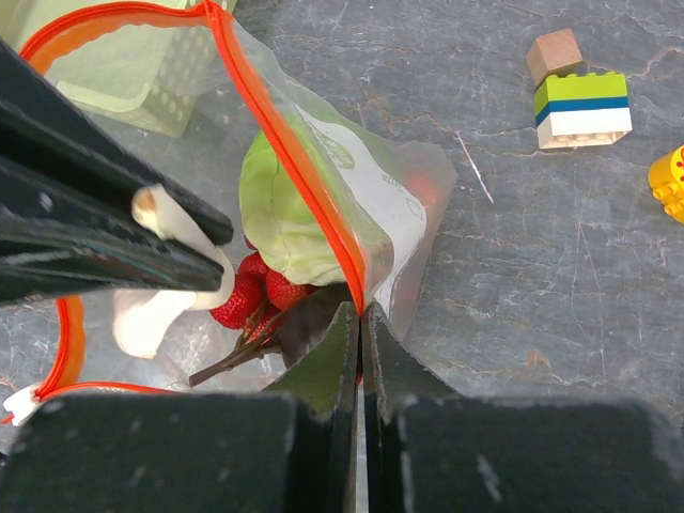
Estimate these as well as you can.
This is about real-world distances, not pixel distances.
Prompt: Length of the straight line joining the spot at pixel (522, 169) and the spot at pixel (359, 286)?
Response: around 0.307 metres

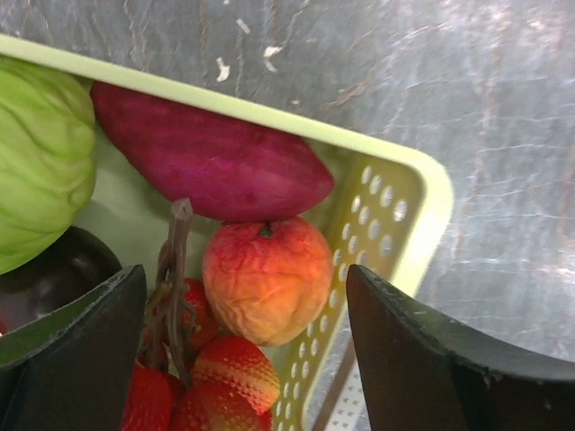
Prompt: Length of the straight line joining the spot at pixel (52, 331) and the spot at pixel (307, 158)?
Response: around 0.122 metres

